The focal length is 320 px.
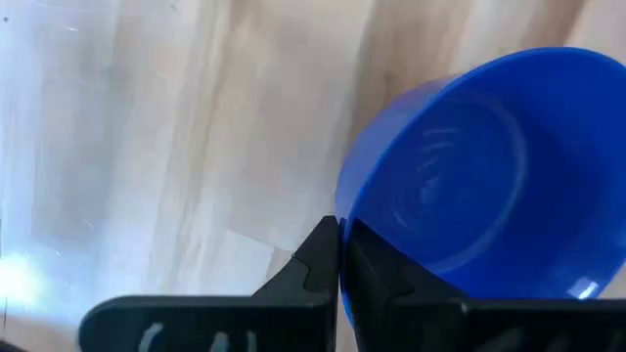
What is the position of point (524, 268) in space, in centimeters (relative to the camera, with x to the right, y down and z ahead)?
(9.5, 4.0, 14.2)

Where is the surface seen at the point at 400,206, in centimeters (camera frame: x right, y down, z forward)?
(4.1, 1.3, 15.4)

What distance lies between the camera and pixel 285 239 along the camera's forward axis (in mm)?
191

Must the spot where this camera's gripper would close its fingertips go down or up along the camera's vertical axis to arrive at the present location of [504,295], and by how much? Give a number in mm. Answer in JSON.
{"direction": "down", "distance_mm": 33}

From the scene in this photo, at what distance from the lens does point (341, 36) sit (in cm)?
16.7

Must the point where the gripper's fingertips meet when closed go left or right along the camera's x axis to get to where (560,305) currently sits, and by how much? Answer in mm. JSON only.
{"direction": "right", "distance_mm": 18}

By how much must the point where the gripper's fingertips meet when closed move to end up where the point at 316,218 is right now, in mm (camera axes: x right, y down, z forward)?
(-10, 4, 77)

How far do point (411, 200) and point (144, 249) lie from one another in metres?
0.174

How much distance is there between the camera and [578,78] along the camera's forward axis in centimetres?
10.4

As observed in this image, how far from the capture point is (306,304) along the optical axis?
0.035m

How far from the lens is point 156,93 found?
0.190m

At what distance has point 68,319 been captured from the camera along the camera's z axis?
23.2 cm

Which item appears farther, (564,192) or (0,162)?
(0,162)

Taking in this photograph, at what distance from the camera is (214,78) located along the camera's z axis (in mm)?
182

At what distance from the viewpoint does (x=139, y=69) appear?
0.189 metres

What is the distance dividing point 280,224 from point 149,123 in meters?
0.102

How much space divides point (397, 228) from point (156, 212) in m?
0.151

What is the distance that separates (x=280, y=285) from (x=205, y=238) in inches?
6.08

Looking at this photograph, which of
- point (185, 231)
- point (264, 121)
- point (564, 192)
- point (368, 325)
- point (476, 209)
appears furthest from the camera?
point (185, 231)

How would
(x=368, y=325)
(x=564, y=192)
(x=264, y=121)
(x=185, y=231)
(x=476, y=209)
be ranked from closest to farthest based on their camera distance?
(x=368, y=325), (x=564, y=192), (x=476, y=209), (x=264, y=121), (x=185, y=231)

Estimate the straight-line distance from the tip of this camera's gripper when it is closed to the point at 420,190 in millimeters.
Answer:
62

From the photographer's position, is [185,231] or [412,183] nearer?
[412,183]

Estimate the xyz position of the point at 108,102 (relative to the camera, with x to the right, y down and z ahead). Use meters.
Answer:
(-0.130, -0.048, 0.196)

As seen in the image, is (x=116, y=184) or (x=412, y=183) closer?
(x=412, y=183)

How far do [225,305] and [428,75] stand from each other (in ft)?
0.525

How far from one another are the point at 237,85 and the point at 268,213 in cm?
7.7

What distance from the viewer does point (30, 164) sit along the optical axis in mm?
214
